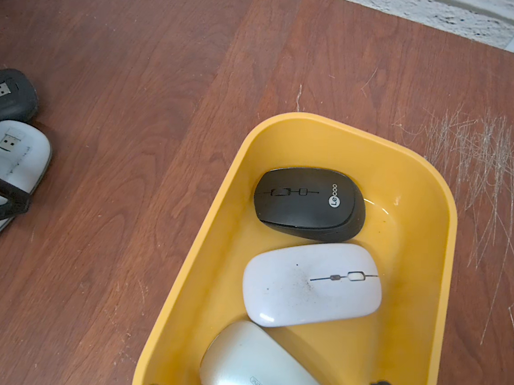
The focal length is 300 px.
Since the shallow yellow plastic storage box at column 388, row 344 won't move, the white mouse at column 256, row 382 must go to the right in the image to meet it.
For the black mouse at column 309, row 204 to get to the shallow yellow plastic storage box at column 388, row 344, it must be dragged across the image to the right.
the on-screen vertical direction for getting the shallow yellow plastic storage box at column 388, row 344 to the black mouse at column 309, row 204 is up
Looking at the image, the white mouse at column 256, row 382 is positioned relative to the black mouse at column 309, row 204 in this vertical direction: down.
